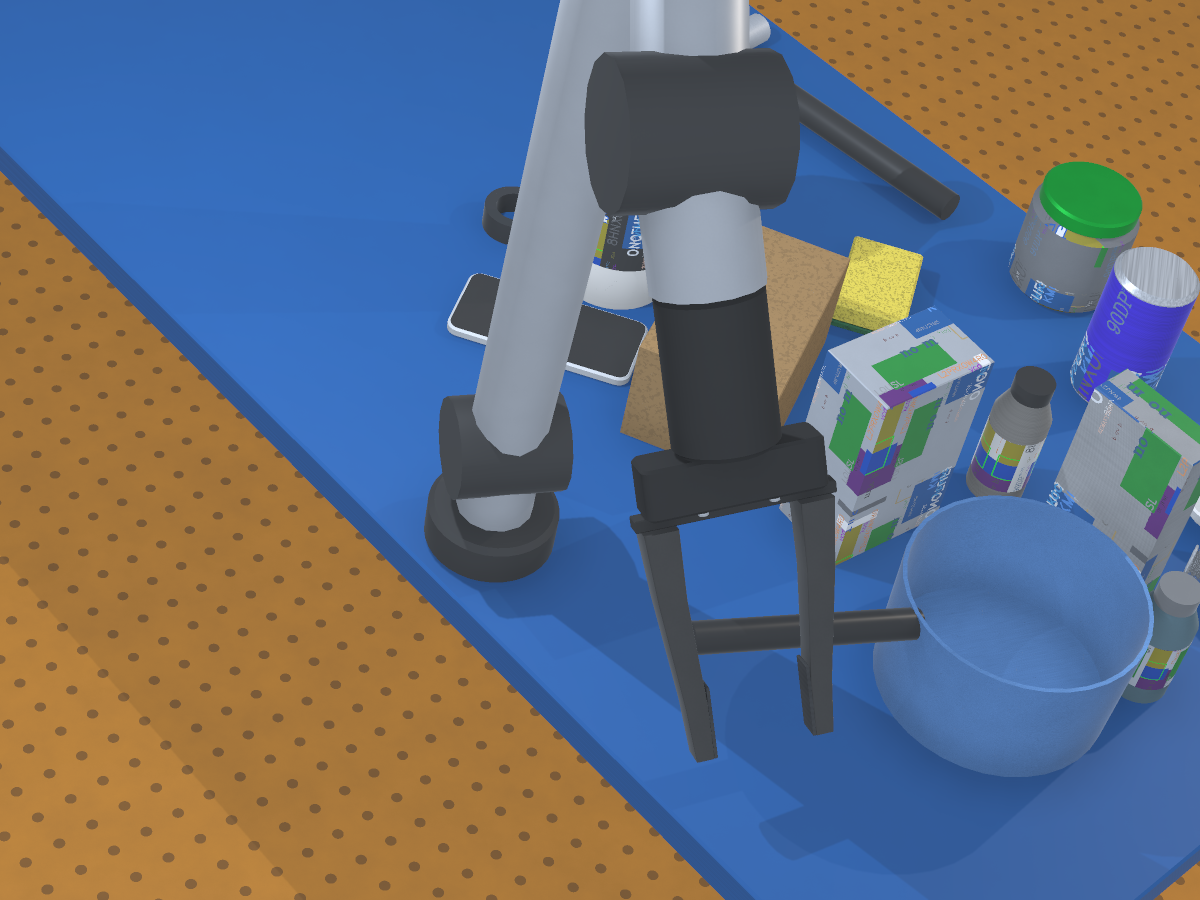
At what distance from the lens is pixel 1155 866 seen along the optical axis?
4.987ft

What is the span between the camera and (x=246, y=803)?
85.47 inches

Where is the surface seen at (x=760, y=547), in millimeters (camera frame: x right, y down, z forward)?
(114, 69, 1663)

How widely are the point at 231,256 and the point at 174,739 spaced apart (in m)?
0.607

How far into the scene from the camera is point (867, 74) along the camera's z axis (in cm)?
312.4

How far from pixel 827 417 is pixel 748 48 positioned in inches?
24.23

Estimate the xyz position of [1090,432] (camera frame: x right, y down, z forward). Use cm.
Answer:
(33.7, -1.2, 160.6)

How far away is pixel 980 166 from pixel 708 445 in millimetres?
2067

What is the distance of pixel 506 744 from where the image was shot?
2.264 meters

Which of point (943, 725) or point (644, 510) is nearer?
point (644, 510)

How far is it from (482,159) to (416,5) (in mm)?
212

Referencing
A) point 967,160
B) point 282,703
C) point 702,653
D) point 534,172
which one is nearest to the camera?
point 534,172

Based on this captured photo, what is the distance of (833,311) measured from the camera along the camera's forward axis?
70.54 inches

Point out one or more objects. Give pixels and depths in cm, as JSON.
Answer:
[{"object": "bottle", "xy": [1013, 435], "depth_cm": 167.8}, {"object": "box", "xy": [1132, 471], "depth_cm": 159.0}]

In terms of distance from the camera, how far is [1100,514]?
5.348ft

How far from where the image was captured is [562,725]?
5.081 feet

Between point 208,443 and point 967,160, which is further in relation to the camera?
point 967,160

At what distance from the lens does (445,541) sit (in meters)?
1.585
